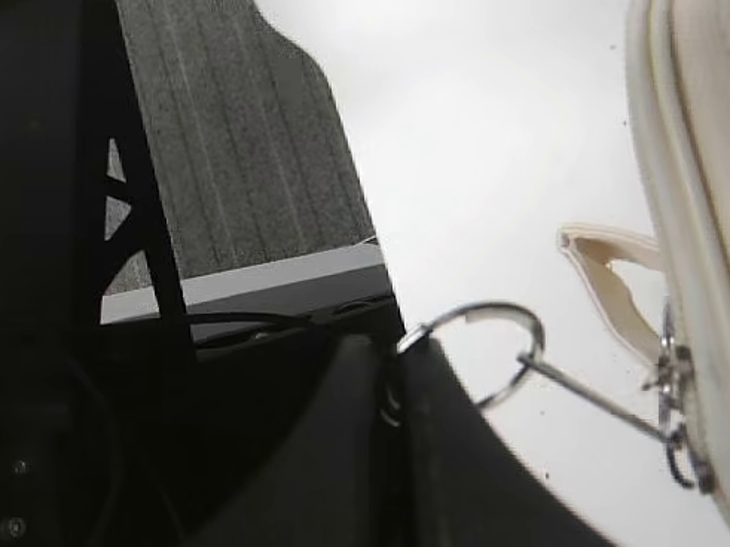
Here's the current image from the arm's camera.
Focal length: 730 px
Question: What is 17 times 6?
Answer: 17 times 6 is 102.

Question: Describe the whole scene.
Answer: A cream-coloured fabric item with a small loop and metal hardware sits at the right on a white surface. A shiny metal ring attached to it reaches towards the dark gripper at the bottom. Black parts fill the left side, with a grey, striped area visible behind them.

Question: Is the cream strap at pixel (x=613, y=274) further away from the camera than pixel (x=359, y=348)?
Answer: Yes.

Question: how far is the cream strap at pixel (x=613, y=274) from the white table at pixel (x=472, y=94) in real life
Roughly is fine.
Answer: Roughly 101mm.

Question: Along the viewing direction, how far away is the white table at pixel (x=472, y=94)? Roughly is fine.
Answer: Roughly 313mm.

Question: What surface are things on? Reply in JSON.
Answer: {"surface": "smooth, white"}

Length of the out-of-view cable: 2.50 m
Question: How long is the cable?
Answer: The cable is 2.50 m long.

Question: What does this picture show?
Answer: It shows a close view of a dark gripper at a metal ring that is linked to a cream fabric item.

